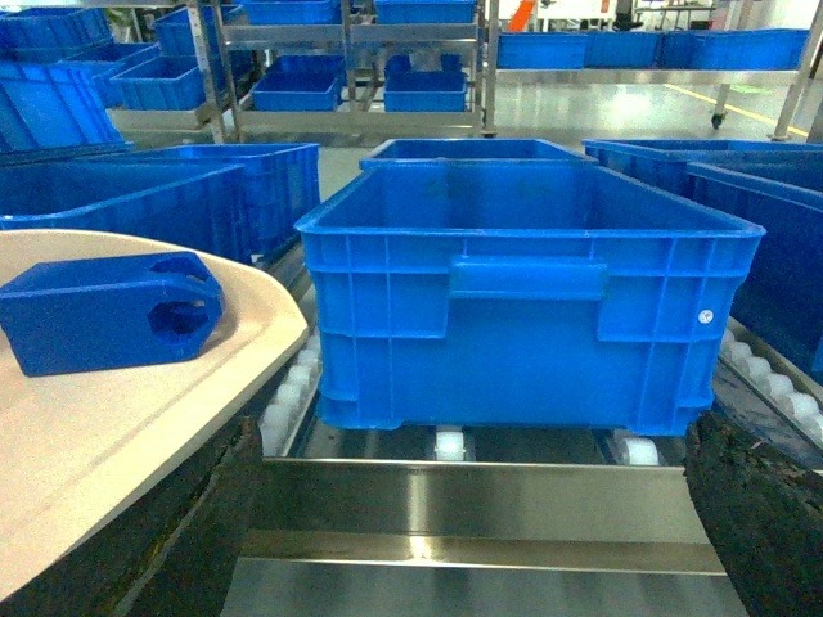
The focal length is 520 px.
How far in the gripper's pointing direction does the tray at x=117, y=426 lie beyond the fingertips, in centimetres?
8.8 cm.
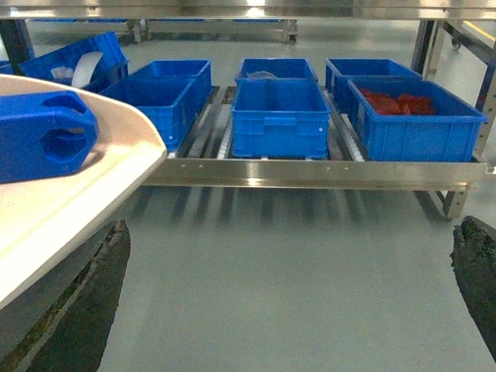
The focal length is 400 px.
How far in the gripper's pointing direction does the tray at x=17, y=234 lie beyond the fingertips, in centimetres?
8.6 cm.
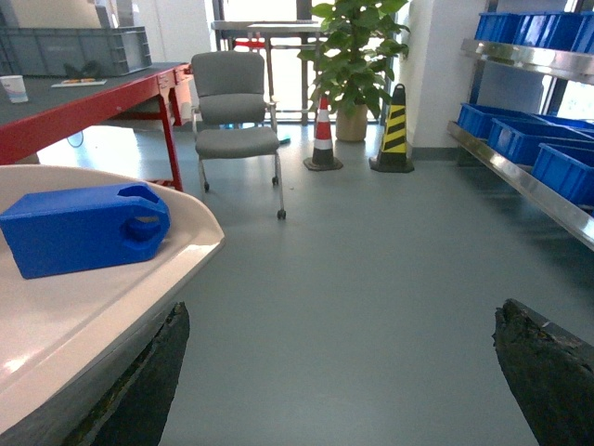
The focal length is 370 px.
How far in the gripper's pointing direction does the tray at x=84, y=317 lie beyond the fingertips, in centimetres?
8.5 cm.
